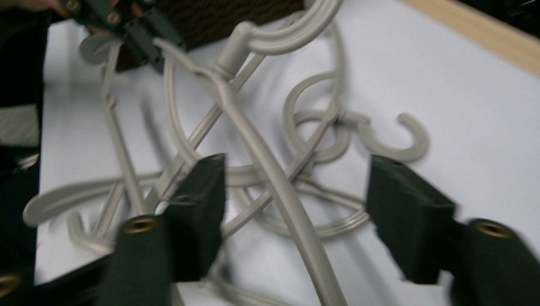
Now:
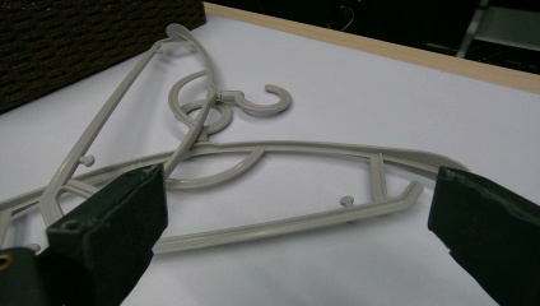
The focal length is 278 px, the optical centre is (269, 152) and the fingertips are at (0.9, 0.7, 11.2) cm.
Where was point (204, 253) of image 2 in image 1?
out of view
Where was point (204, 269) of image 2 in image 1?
out of view
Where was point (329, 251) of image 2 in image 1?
out of view
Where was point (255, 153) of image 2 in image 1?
[362, 213]
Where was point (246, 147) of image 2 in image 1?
[351, 201]
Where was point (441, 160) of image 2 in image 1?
out of view
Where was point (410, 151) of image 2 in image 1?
out of view
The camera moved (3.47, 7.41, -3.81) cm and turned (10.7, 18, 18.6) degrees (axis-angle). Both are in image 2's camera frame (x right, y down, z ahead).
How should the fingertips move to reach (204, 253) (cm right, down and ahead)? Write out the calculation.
In image 1: out of view, so can't triangulate
Estimated depth ≈ 19.8 cm
Right of the camera = (x − centre x) × depth ÷ focal length = (204 − 269) × 19.8 ÷ 278 = -4.6 cm
Down from the camera = (y − centre y) × depth ÷ focal length = (253 − 152) × 19.8 ÷ 278 = 7.2 cm
Offset = (right, down, depth) − fingertips = (-4.6, 7.2, 19.8) − (0.9, 0.7, 11.2) = (-5.5, 6.5, 8.6) cm
Between the fingers? no
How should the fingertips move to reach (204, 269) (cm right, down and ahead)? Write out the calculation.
In image 1: out of view, so can't triangulate
Estimated depth ≈ 19.0 cm
Right of the camera = (x − centre x) × depth ÷ focal length = (204 − 269) × 19.0 ÷ 278 = -4.4 cm
Down from the camera = (y − centre y) × depth ÷ focal length = (269 − 152) × 19.0 ÷ 278 = 8.0 cm
Offset = (right, down, depth) − fingertips = (-4.4, 8.0, 19.0) − (0.9, 0.7, 11.2) = (-5.3, 7.3, 7.8) cm
Between the fingers? no
